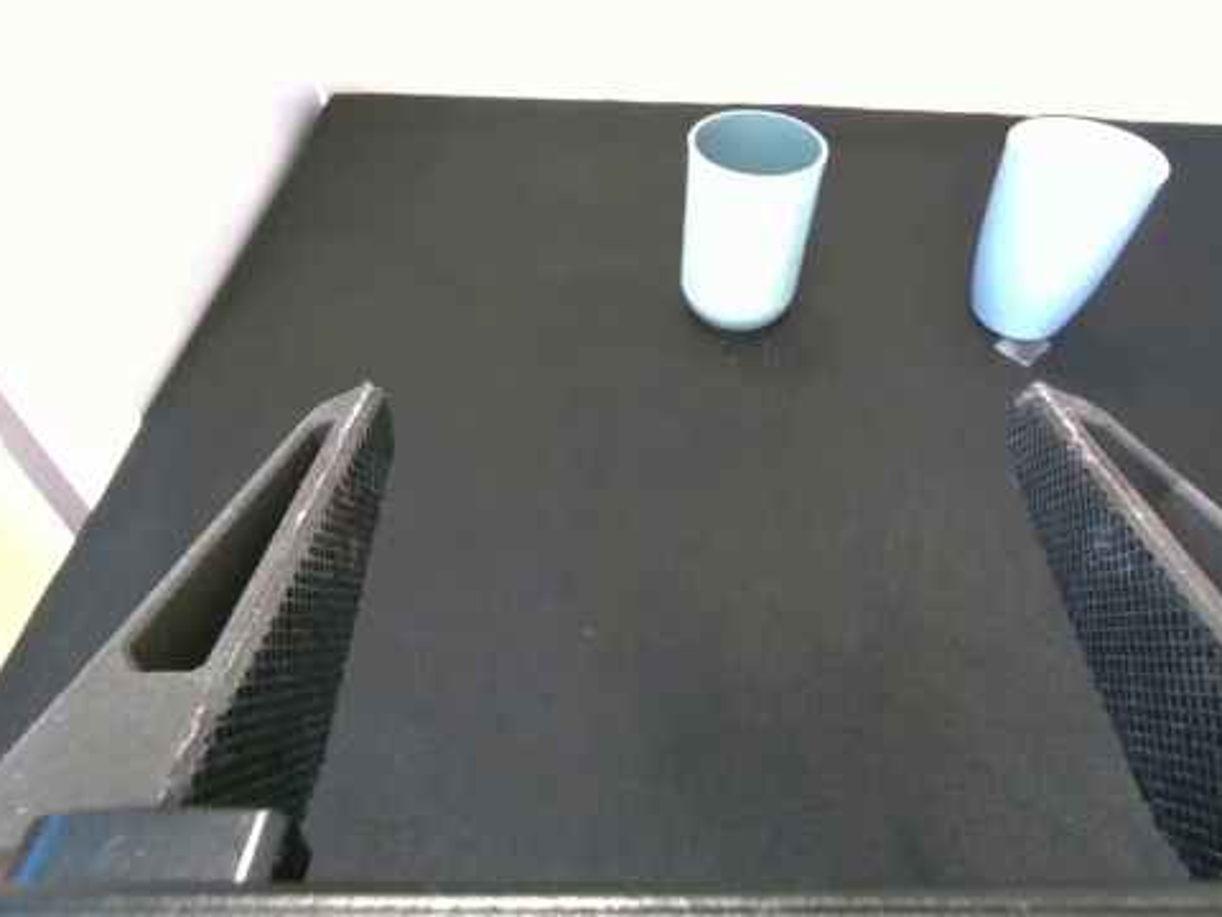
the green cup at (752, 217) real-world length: 11.7 cm
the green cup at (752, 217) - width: 6.6 cm
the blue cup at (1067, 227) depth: 40.9 cm
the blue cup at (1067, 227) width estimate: 7.3 cm
